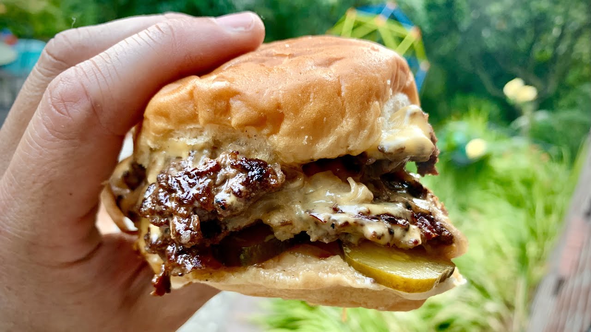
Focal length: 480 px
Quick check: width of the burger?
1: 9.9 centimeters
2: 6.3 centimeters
1
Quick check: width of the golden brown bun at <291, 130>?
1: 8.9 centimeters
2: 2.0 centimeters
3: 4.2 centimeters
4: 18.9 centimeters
1
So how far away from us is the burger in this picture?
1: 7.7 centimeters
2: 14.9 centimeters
2
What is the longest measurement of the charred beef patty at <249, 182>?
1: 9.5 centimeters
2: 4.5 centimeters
1
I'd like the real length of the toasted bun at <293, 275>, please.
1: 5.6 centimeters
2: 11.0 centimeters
2
